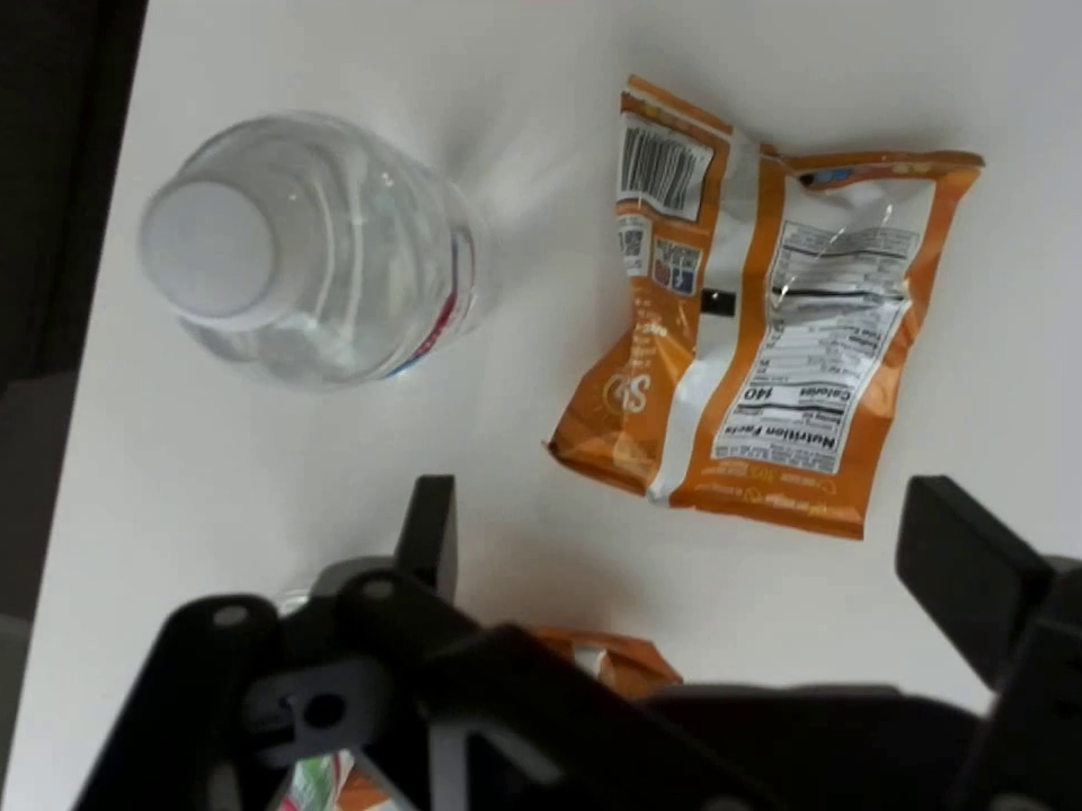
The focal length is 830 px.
Which way in the image, up or down, should the robot move the bottle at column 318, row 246 to put it at the orange-brown packet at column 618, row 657? Answer in JSON. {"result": "down"}
Compared to the white cap at column 207, row 240, which way vertically is the orange-brown packet in the image, down or up? Answer in JSON. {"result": "down"}
So to get the orange-brown packet to the bottle, are we moving it closer to the camera or farther from the camera? Answer in JSON. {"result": "closer"}
Is the bottle positioned on the right or on the left of the orange-brown packet, as seen in the image? Answer in JSON. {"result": "left"}
Which is it in the photo: is the white cap at column 207, row 240 to the left or to the right of the orange-brown packet? Answer in JSON. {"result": "left"}
